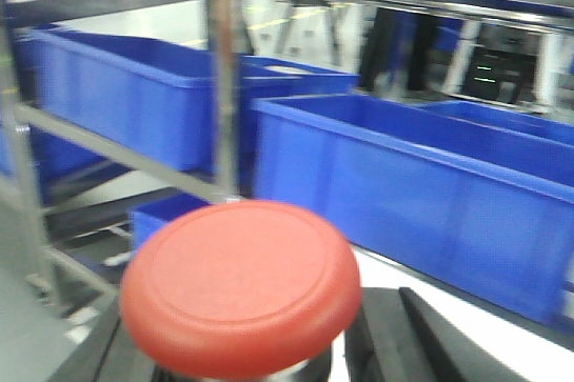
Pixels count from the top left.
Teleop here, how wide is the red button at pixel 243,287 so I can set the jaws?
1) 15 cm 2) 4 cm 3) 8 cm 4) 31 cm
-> 2) 4 cm
